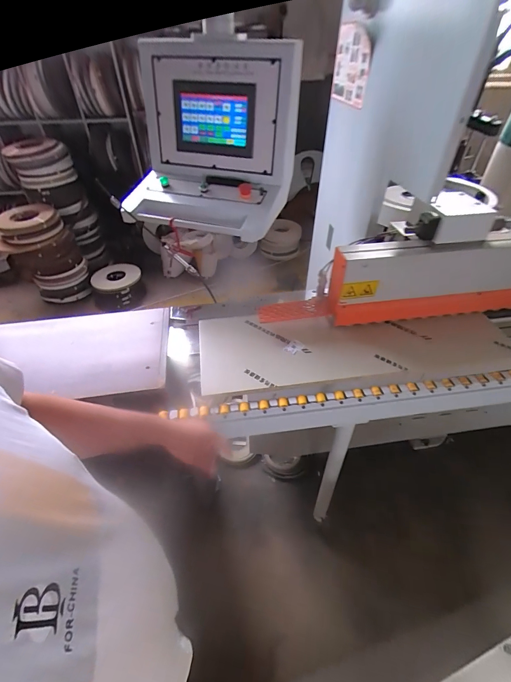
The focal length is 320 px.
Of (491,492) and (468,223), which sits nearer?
(468,223)

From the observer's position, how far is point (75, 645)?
0.22 m

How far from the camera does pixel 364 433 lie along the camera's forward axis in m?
1.51

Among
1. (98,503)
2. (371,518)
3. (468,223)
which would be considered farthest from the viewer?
(371,518)

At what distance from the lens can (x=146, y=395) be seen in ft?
2.81

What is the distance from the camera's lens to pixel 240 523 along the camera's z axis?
4.401 feet

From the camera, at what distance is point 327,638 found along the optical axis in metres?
1.12

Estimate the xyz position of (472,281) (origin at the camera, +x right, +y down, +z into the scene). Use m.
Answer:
(0.650, -0.177, 0.962)

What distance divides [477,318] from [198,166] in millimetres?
1066

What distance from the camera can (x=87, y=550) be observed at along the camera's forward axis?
0.27 m

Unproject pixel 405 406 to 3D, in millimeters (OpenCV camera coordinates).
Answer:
(406, 177, 871)

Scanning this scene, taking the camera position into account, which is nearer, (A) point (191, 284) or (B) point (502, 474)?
(B) point (502, 474)

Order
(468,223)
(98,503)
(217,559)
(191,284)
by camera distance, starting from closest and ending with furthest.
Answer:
(98,503), (468,223), (217,559), (191,284)

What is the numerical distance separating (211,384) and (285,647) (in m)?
1.01

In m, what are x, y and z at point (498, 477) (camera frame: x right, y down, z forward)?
(1.171, 0.655, 1.544)

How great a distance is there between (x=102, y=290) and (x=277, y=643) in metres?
2.51

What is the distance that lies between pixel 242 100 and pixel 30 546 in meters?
1.15

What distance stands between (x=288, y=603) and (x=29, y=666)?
1.33m

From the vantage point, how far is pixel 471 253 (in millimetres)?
895

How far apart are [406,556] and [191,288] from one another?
2.35m

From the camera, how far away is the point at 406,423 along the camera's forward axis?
148.8cm

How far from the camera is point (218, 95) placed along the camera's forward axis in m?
0.99

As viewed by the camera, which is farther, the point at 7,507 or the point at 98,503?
the point at 98,503
